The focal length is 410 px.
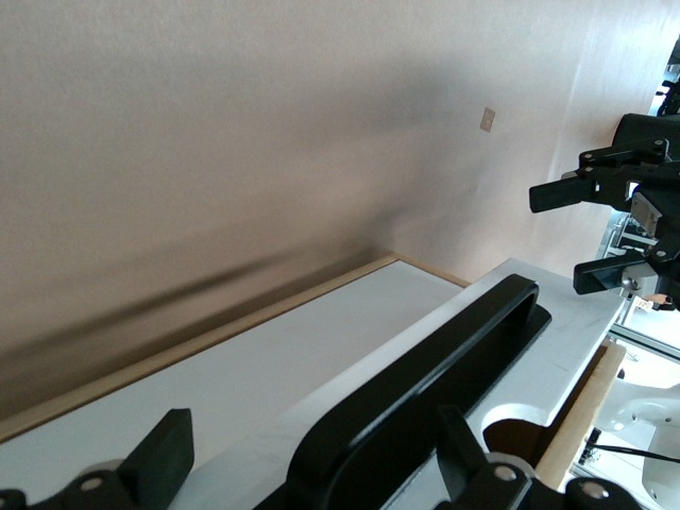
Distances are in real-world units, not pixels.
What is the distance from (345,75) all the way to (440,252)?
0.264 metres

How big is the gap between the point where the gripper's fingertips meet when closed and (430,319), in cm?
9.2

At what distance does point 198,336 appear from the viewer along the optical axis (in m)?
0.270

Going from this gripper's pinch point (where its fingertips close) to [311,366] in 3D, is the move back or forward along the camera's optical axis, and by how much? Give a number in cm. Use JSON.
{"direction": "forward", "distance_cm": 9.6}

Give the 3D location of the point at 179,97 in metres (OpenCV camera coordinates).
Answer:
(-0.083, -0.082, 0.207)

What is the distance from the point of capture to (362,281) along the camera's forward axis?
36.1 cm

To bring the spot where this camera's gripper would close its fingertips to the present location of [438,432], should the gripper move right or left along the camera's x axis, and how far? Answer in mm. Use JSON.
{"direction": "right", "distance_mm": 44}

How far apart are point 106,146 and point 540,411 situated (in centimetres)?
23.5

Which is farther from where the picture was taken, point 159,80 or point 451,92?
point 451,92

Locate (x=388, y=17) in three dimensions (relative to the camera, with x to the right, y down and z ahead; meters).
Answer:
(0.032, -0.174, 0.294)

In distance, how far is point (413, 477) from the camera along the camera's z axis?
150 mm

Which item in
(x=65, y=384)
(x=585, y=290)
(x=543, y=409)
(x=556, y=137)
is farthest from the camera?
(x=556, y=137)

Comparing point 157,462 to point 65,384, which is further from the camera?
point 65,384

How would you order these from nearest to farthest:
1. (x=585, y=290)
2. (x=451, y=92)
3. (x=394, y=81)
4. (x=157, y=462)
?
(x=157, y=462) < (x=585, y=290) < (x=394, y=81) < (x=451, y=92)

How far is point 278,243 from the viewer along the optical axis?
0.293m

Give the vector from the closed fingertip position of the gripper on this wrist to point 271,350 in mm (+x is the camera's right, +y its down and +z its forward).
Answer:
(-37, -3, 107)

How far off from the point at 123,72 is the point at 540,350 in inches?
9.91

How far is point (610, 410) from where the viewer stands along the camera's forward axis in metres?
0.809

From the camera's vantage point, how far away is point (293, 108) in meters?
0.262

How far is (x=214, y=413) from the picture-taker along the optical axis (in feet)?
0.722

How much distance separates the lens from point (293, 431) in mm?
165

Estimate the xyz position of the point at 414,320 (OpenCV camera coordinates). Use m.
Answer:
(0.054, 0.046, 0.310)

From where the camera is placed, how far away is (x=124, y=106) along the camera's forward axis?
191mm

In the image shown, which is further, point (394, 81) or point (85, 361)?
point (394, 81)

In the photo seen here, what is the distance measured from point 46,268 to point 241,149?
0.387 feet

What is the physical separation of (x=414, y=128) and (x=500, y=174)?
0.232m

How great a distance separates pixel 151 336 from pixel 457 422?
188mm
